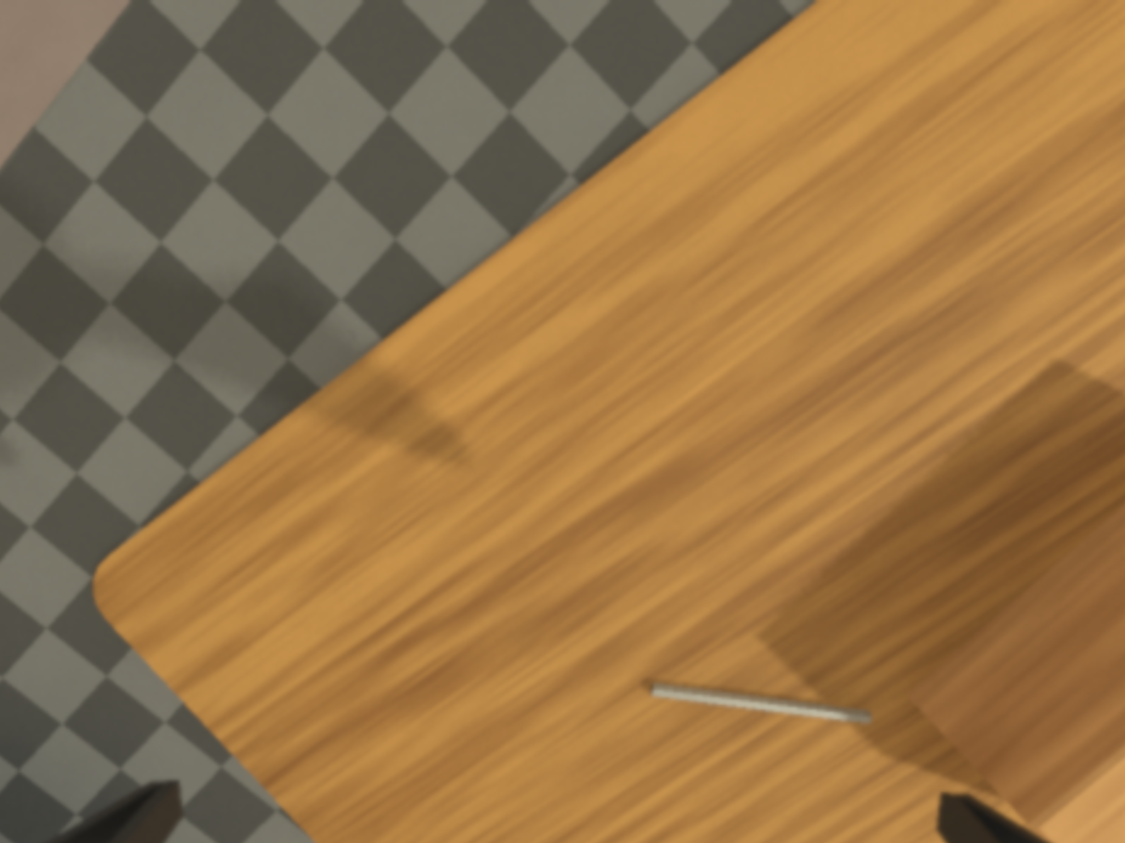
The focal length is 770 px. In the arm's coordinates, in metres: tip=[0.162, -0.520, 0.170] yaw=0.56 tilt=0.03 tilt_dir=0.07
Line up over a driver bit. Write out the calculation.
Driver bit: pixel (761, 703)
Going straight down, the gripper lands at: (547, 575)
Gap right in the picture ≈ 0.047 m
Gap up in the picture ≈ -0.028 m
Picture right, in the arm's axes = (cos(yaw), sin(yaw)) = (cos(0.56), sin(0.56)) = (0.847, 0.531)
Picture up, in the arm's axes = (-sin(yaw), cos(yaw)) = (-0.531, 0.847)
Move = gap right × picture right + gap up × picture up = 0.047 × (0.847, 0.531) + (-0.028) × (-0.531, 0.847) = (0.055, 0.001) m
New position = tip + move = (0.162, -0.520) + (0.055, 0.001) = (0.217, -0.519) m
Distance to move = √(0.055² + 0.001²) = 0.055 m
Already lined up (within 0.02 m)? 0.055 ≥ 0.02, so no
